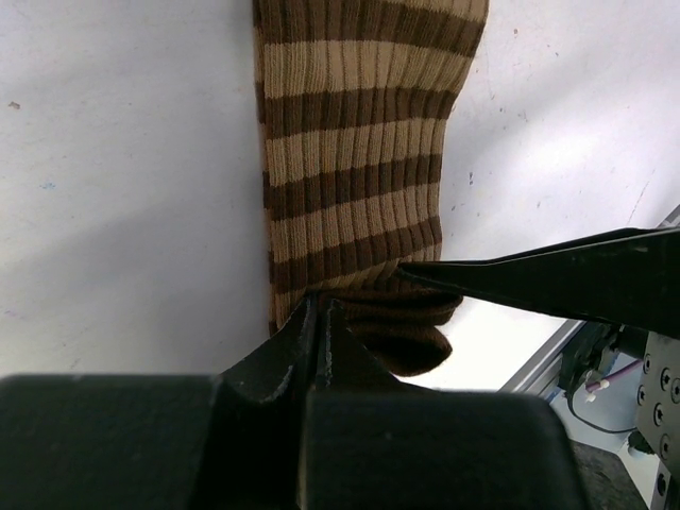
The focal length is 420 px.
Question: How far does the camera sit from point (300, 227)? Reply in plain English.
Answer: Close to 13.3cm.

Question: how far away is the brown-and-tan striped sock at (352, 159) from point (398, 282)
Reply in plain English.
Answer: Around 5.0cm.

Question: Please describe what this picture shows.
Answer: The picture shows a ribbed sock with brown and tan stripes lying on a marked white surface, with dark gripper fingers at its lower end and some cables and metal parts visible at the lower right.

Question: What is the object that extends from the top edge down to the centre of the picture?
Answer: A brown-and-tan striped sock

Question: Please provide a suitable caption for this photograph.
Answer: A robotic gripper at work on a striped sock on a white surface.

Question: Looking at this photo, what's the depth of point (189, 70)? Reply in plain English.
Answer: About 10.2cm from the camera.

